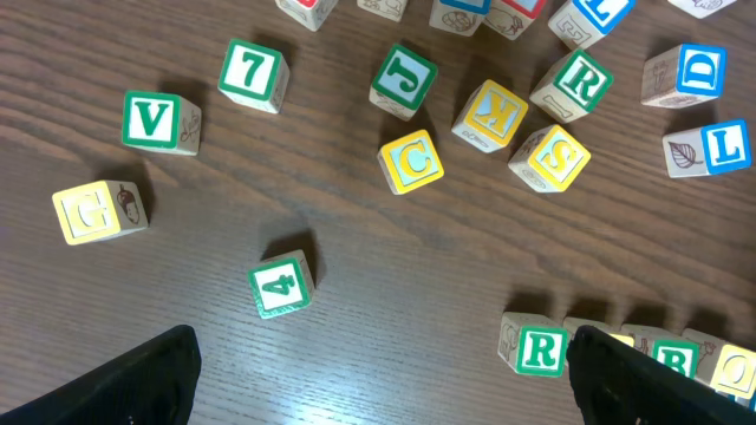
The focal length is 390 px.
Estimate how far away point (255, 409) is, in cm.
25.1
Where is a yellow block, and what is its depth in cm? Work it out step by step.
Location: (560, 157)
Edge pixels: (540, 142), (578, 174)
Size in pixels = √((578 − 540)² + (174 − 142)²) = 50 px
Actual size ≈ 3.0 cm
Distance = focal length × actual size ÷ size in pixels = 390 × 3.0 ÷ 50 = 23.4 cm
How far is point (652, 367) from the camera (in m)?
0.071
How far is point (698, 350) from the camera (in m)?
0.238
